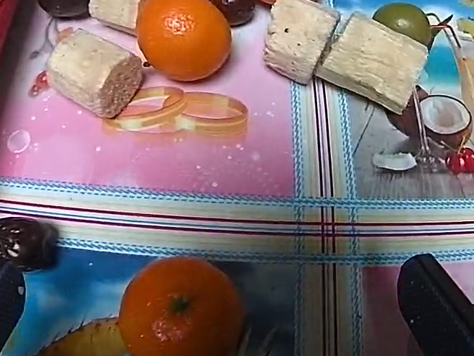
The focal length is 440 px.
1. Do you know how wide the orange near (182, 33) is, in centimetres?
Somewhere near 3.7 cm.
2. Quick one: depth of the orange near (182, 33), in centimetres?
Somewhere near 15.2 cm.
